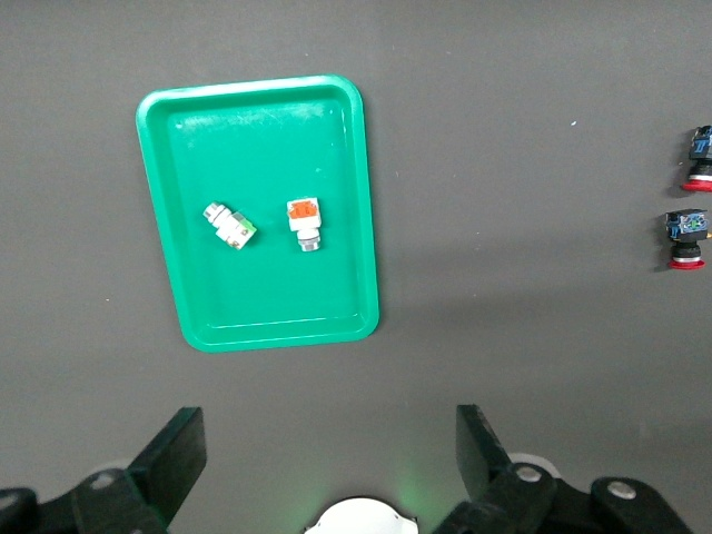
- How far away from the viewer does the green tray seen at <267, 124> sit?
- 20.7 in.
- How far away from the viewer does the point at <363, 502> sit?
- 26.9 in.
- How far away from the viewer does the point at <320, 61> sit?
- 20.0 in.
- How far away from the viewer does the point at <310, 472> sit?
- 26.6 in.
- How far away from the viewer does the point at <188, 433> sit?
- 5.4 in.
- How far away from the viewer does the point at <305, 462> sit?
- 26.4 in.
